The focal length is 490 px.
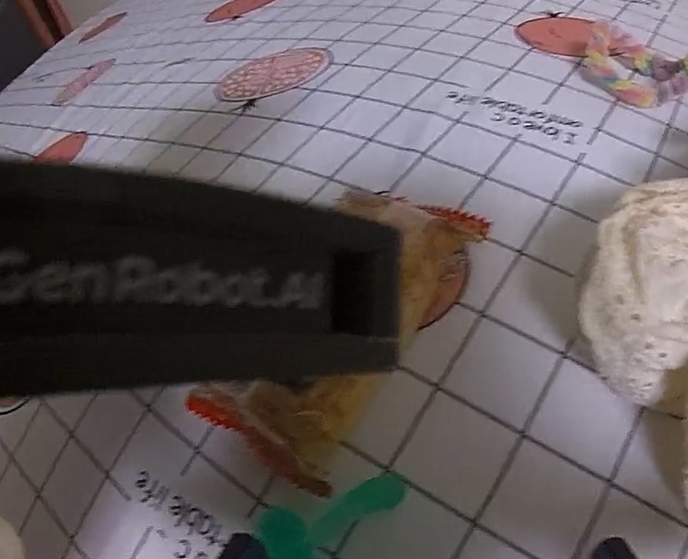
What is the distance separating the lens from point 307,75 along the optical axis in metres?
0.276

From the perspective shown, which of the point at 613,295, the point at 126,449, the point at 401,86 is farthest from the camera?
the point at 401,86

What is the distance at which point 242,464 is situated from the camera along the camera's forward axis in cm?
14.3

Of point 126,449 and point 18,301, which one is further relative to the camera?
point 126,449

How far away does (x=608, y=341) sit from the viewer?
10.5cm

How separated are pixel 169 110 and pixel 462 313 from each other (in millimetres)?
245

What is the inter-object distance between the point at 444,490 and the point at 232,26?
392 mm

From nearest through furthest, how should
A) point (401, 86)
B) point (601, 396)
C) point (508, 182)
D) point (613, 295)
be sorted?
point (613, 295) → point (601, 396) → point (508, 182) → point (401, 86)

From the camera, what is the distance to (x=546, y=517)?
0.112m

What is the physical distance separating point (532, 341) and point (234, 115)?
208 mm

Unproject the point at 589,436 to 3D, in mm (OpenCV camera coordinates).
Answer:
(70, 43, 122)

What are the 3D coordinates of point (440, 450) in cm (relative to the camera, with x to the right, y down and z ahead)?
(2.7, 4.8, 13.1)

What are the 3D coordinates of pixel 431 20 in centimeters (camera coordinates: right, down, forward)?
(4.9, -17.7, 29.5)

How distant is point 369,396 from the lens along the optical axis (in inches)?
5.51

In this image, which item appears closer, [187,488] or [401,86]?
[187,488]

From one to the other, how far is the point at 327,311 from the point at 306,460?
0.260 ft

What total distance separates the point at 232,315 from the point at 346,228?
0.018m

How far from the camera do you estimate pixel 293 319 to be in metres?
0.057

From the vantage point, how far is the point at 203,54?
1.133 ft

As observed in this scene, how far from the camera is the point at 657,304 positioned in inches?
3.93

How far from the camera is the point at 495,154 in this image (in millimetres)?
199

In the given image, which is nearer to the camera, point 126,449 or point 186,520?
point 186,520

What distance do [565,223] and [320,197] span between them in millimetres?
97
